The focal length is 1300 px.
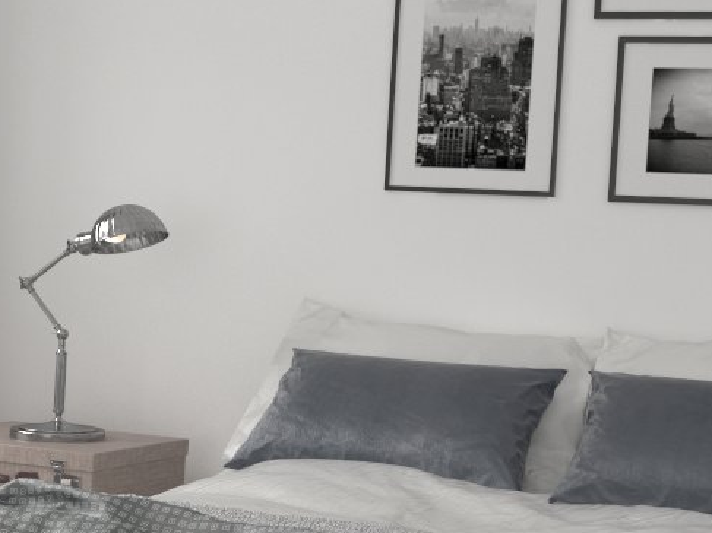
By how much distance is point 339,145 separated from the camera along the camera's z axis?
4.17m

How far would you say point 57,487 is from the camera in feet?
8.31

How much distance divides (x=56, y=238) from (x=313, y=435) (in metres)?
1.55

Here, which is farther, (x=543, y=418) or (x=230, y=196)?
(x=230, y=196)

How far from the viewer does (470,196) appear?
3.99 meters

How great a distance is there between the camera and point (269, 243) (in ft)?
13.9

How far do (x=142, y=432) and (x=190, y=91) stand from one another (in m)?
1.14

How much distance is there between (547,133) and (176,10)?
1333 millimetres

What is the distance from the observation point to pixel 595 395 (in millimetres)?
3376

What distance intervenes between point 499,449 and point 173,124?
5.78ft

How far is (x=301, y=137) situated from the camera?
166 inches

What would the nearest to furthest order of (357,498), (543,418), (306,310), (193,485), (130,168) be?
1. (357,498)
2. (193,485)
3. (543,418)
4. (306,310)
5. (130,168)

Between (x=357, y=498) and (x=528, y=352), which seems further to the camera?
(x=528, y=352)

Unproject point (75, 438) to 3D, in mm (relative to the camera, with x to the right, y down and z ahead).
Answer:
(-809, 503, 3843)

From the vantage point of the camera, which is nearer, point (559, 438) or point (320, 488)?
point (320, 488)

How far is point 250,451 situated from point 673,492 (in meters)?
1.12

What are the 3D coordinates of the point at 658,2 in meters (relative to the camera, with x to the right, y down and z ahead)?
(0.88, -0.77, 3.79)

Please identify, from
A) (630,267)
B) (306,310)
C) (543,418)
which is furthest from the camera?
(306,310)

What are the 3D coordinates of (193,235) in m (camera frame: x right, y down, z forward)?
(-0.53, -0.10, 4.35)

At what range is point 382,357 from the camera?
3.72 m

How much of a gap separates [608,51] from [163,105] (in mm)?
1493

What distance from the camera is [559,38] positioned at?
153 inches

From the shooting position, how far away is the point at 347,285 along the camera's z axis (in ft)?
13.6
